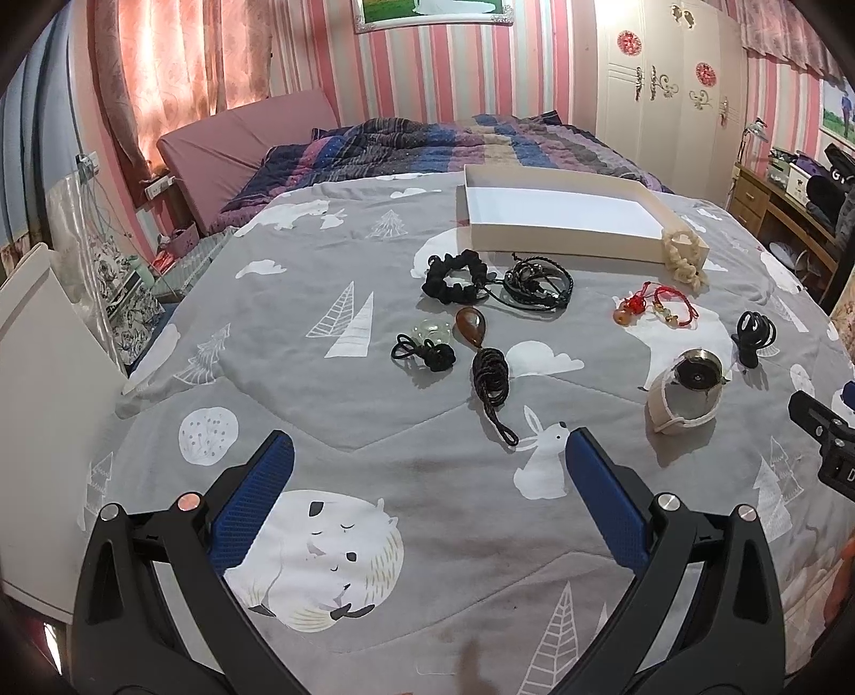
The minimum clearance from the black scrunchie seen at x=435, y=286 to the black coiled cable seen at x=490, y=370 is 6.6 cm.
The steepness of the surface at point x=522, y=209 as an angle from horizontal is 0 degrees.
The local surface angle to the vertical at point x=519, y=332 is 90 degrees.
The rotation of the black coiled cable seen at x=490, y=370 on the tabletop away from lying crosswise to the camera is 88 degrees.
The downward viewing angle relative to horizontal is 47 degrees.
